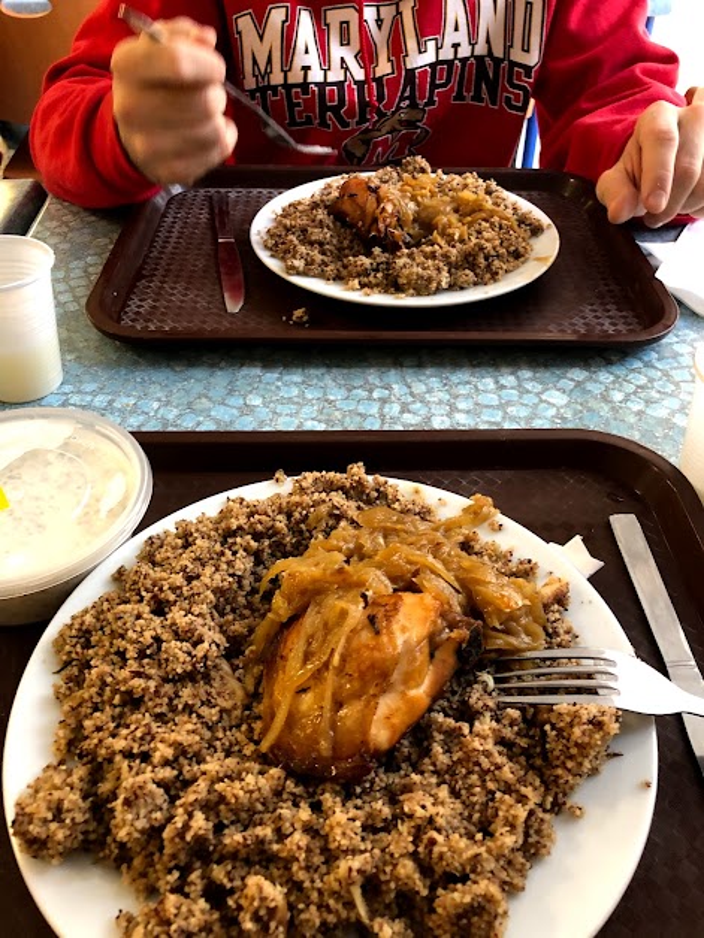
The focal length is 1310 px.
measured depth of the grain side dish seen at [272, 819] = 58.2 centimeters
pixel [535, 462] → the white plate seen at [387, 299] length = 17.4 centimeters
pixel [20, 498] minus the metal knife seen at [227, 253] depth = -26.9 centimeters
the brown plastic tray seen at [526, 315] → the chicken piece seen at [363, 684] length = 39.6 centimeters
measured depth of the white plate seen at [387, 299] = 89.5 centimeters
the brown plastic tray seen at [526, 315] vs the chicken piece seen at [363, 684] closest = the chicken piece
